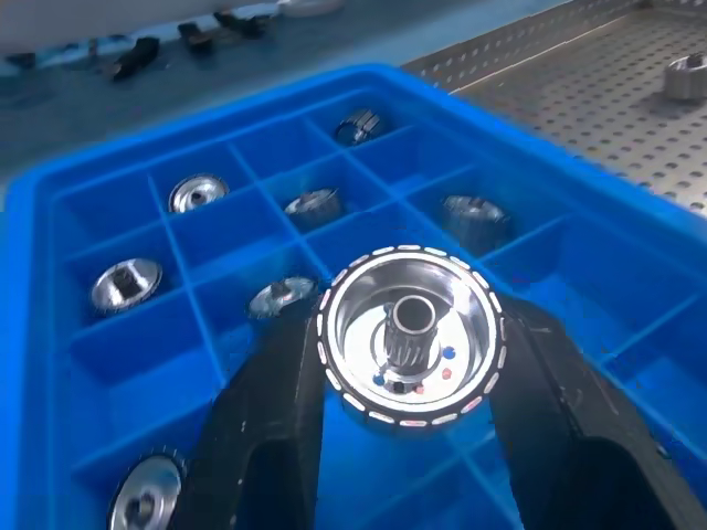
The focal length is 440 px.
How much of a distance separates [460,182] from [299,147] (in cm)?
11.2

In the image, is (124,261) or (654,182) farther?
(654,182)

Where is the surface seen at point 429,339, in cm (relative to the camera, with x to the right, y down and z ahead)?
(1.4, 1.4, 8.5)

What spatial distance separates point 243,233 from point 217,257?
0.064 feet

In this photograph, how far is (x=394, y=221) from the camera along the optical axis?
0.217m

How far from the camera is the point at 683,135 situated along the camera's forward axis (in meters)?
0.303

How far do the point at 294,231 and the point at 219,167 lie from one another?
0.283 ft

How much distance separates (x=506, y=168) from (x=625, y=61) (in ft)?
0.995

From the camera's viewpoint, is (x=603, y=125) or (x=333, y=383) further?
(x=603, y=125)

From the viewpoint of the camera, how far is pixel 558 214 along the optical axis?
0.635 feet

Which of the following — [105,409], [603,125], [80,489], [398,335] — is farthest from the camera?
[603,125]

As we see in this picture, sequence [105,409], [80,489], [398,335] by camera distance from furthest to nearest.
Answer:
[105,409] → [80,489] → [398,335]

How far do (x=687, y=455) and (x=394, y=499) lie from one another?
8.8 centimetres

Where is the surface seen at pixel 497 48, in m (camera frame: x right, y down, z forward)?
(0.133, -0.206, 0.401)

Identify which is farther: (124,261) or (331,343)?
(124,261)

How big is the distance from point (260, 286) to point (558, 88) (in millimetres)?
334

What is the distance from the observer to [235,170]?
0.266 metres

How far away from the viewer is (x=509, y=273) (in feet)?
0.617

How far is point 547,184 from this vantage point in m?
0.195

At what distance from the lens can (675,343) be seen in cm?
16.1

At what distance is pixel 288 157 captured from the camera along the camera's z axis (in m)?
0.280

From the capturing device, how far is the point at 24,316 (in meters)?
0.149

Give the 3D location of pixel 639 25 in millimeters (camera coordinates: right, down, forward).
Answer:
(309, -264, 464)
